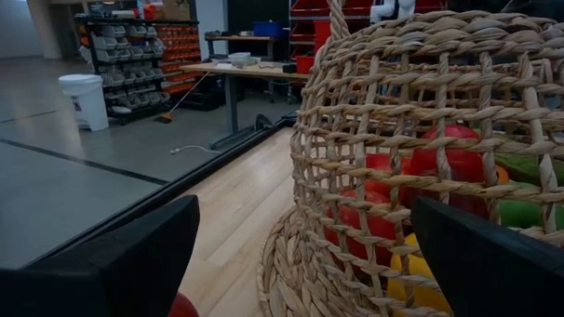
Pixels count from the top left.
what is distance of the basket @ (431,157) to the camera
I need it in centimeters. About 18.0 centimeters.
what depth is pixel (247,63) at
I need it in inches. About 109.2 inches.
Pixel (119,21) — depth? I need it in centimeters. About 355.5 centimeters.
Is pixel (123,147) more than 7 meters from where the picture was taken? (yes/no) No.
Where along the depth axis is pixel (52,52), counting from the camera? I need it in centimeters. About 516.8 centimeters.
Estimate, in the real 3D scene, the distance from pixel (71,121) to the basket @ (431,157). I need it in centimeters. About 473.8 centimeters.
